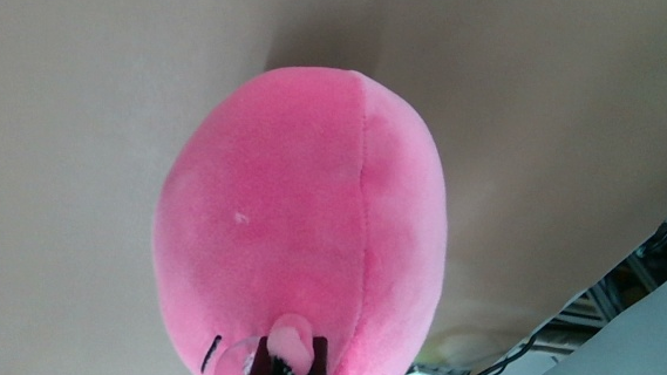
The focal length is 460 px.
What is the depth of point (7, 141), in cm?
55.1
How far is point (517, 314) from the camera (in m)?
0.91
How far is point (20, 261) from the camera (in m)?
0.70
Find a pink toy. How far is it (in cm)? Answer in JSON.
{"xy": [300, 219], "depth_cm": 20.8}
